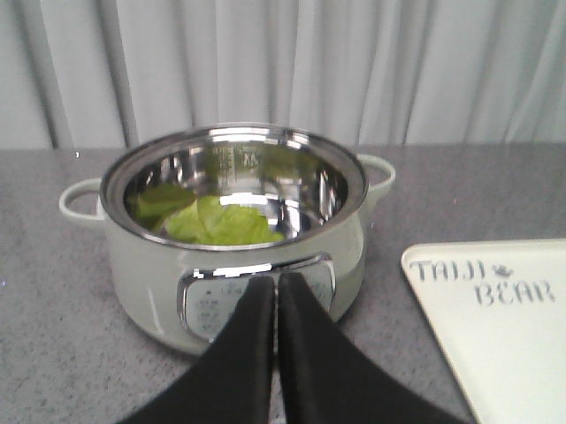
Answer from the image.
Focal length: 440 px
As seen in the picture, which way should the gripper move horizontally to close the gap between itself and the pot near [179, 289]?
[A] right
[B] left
B
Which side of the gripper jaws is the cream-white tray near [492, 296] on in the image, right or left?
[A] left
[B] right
B
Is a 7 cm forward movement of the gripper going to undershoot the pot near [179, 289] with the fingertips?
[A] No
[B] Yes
B
